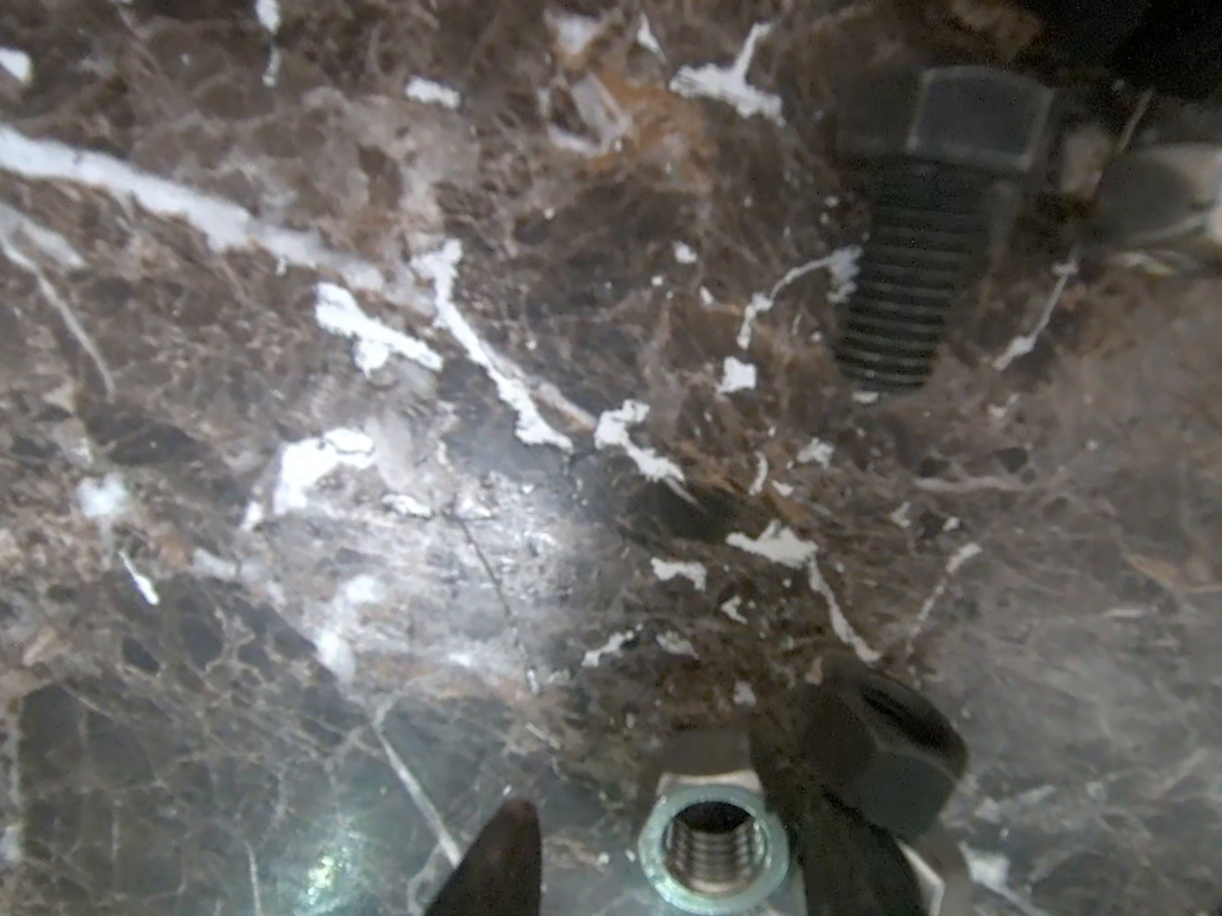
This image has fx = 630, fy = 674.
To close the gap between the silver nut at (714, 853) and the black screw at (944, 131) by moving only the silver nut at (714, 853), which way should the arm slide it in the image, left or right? Right.
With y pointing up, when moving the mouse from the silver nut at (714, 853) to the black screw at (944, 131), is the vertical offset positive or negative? Positive.
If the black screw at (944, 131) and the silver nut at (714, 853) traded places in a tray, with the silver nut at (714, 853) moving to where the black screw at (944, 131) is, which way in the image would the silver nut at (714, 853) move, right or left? Right.
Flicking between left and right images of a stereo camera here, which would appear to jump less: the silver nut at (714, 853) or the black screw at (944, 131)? The silver nut.
